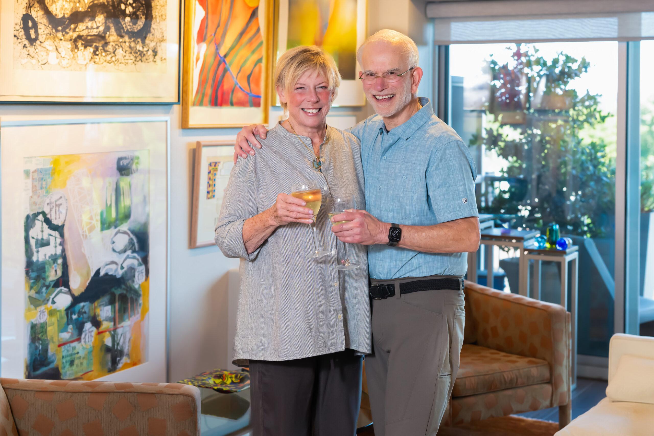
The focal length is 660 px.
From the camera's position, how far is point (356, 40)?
13.4 feet

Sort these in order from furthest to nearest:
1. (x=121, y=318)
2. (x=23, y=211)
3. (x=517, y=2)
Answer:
(x=517, y=2)
(x=121, y=318)
(x=23, y=211)

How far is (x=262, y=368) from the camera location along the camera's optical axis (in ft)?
5.85

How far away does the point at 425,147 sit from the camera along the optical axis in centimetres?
183

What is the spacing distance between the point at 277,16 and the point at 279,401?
2.31 metres

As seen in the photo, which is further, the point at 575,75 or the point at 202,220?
the point at 575,75

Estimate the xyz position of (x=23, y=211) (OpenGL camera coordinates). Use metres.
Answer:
(-1.01, 0.02, -2.20)

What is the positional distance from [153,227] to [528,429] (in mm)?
2253

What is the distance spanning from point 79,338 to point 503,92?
3.24 metres

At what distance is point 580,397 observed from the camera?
4074 millimetres

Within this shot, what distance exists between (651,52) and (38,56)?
11.7 feet

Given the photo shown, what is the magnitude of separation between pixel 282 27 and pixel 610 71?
2.15 metres

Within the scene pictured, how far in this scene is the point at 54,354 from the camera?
7.79ft

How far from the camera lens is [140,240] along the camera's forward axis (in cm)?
271

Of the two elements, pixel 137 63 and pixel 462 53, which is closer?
pixel 137 63

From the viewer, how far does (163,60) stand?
2.71 m

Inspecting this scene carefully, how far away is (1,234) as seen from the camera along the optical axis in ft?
6.98

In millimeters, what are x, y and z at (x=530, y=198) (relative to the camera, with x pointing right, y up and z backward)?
(1398, 132, -4523)

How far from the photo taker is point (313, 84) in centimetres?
180

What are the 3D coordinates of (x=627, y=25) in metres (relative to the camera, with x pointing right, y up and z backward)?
(1.80, 1.15, -3.94)

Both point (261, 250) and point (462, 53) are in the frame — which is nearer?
point (261, 250)

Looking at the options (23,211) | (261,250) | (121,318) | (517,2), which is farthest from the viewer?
(517,2)

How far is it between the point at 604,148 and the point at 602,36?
2.32ft
